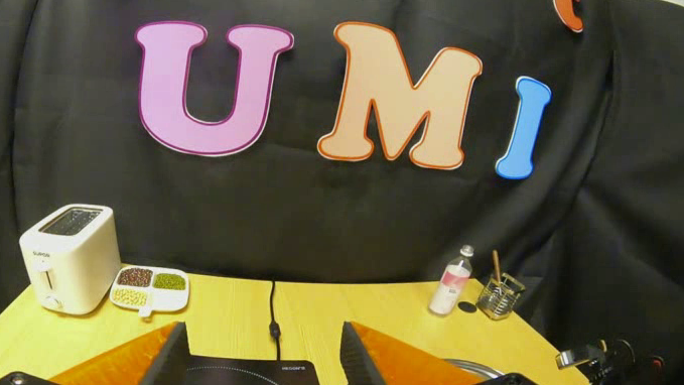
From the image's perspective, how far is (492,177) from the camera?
76.1 centimetres

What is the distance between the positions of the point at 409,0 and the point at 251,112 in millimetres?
447

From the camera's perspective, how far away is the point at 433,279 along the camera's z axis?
2.724 feet

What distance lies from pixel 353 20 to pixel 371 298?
0.673m

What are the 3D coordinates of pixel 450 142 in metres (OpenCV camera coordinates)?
(0.248, -0.122, 0.688)

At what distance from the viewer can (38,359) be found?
0.806ft

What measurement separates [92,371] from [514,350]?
0.724m

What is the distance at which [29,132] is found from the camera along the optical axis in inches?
16.97

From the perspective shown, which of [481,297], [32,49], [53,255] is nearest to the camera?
[53,255]

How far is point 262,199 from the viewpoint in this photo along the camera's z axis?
63.6 cm

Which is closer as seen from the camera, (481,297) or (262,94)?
(262,94)

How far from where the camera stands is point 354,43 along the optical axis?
57.1 centimetres

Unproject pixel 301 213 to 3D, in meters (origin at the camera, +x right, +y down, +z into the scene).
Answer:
(-0.083, 0.049, 0.669)

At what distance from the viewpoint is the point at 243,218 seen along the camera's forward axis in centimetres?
64.0

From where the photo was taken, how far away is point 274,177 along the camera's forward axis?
2.057 feet

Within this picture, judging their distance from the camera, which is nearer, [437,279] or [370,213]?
[370,213]

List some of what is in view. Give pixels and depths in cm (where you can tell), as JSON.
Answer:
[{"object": "small bottle", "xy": [451, 282], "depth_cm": 63.2}, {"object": "white toaster", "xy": [69, 258], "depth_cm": 34.5}, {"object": "glass jar", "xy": [499, 295]}]

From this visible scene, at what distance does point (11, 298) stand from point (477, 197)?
119.2 centimetres
